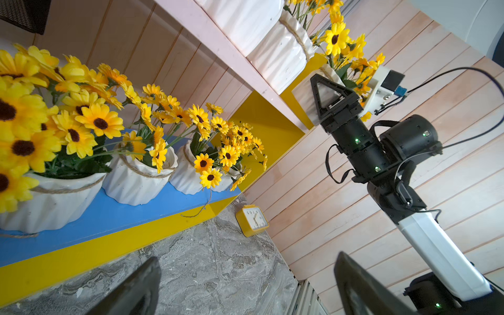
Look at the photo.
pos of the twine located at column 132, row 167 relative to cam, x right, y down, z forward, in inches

(-6.2, 0.3, 9.5)

